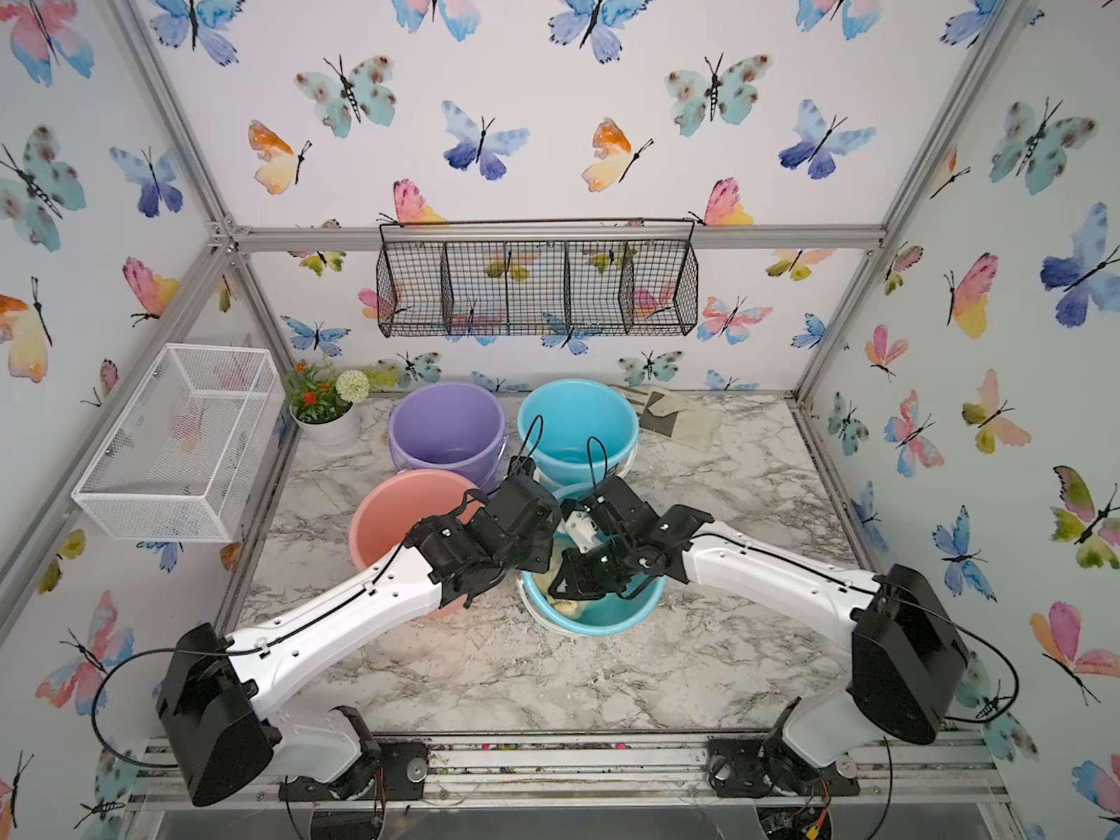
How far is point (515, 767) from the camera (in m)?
0.77
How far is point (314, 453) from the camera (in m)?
1.13
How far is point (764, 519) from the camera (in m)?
1.03
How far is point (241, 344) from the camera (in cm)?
104.7
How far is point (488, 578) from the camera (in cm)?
55.5
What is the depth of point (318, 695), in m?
0.82
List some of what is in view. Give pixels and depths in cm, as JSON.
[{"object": "pink plastic bucket", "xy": [379, 511], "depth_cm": 83.7}, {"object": "beige patterned folded cloth", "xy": [665, 413], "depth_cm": 119.8}, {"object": "potted flower plant", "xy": [325, 407], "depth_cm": 102.1}, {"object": "purple plastic bucket", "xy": [453, 422], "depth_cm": 95.2}, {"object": "aluminium front rail", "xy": [456, 766], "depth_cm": 76.4}]
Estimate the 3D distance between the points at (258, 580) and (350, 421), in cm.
33.5
